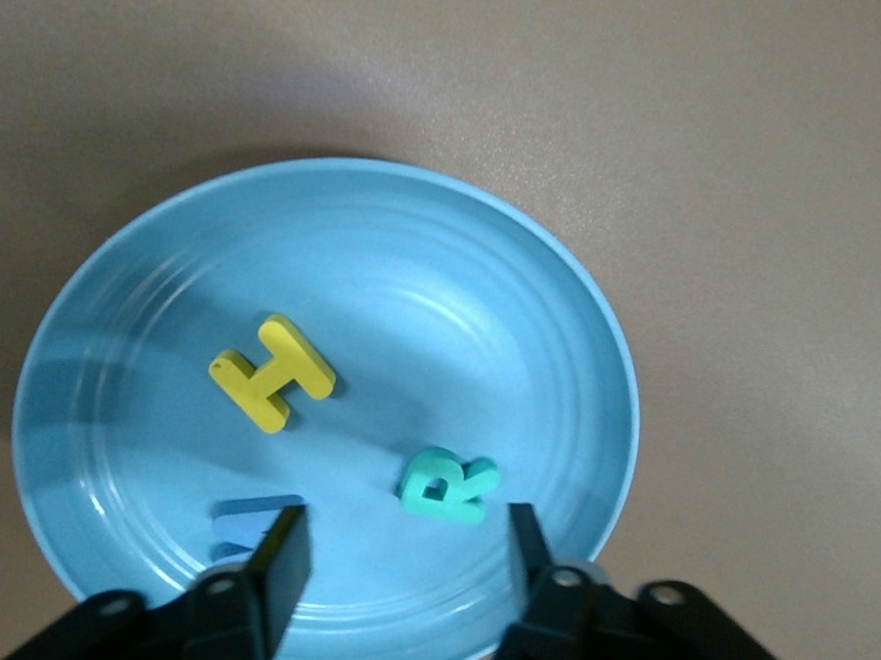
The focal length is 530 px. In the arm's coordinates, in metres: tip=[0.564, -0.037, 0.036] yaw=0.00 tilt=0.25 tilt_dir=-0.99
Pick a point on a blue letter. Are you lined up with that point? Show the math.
Blue letter: at (248, 520)
Spot straight below the gripper: (400, 465)
Error right in the image: about -0.055 m
Error up in the image: about -0.015 m
Image right, in the arm's axes = (cos(yaw), sin(yaw)) = (cos(0.00), sin(0.00)) = (1.000, 0.000)
Image up, in the arm's axes = (-sin(yaw), cos(yaw)) = (0.000, 1.000)
Move = error right * image right + error up * image up = -0.055 * (1.000, 0.000) + (-0.015) * (0.000, 1.000) = (-0.055, -0.015) m
Target = tip + move = (0.564, -0.037) + (-0.055, -0.015) = (0.509, -0.052) m
Distance to move = sqrt((-0.055)^2 + (-0.015)^2) = 0.057 m
Lined up (within 0.02 m)? 0.057 >= 0.02, so no
